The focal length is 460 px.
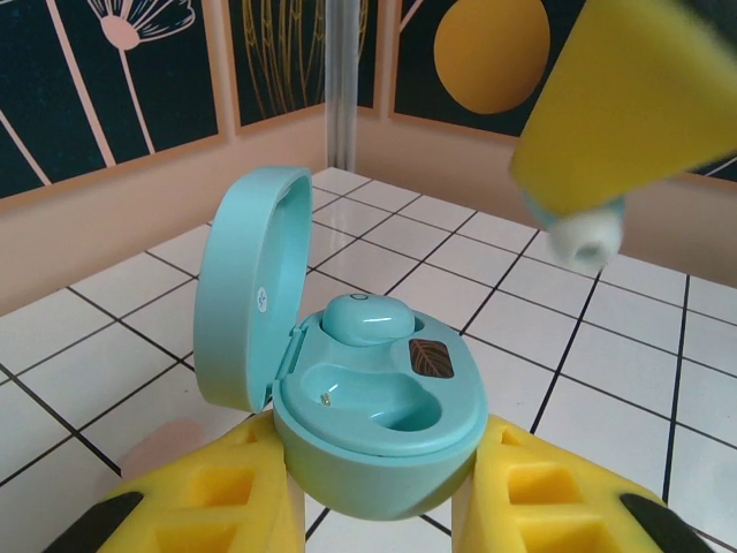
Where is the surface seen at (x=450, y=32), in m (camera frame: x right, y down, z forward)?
(0.130, -0.377, 0.693)

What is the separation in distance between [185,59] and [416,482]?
62.3 cm

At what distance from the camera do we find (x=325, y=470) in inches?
2.76

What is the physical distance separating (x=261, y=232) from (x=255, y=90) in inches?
26.53

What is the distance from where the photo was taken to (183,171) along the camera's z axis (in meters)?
0.613

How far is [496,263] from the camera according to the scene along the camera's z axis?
0.601 m

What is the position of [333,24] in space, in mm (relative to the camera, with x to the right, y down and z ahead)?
(-55, -426, 758)

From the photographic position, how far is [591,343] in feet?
1.563

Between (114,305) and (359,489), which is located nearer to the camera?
(359,489)

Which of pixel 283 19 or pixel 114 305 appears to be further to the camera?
pixel 283 19

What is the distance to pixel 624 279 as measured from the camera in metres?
0.583

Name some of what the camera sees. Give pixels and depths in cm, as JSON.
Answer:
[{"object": "teal charging case", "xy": [380, 398], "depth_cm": 8.4}, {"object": "lid", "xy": [248, 288], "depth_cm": 7.4}]

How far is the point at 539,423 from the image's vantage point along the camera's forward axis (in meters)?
0.387

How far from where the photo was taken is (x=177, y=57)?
551 mm

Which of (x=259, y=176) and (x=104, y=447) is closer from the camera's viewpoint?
(x=259, y=176)

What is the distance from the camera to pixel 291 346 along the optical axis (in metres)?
0.095

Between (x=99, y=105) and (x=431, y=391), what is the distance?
0.553 metres

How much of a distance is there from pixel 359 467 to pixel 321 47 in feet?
2.683
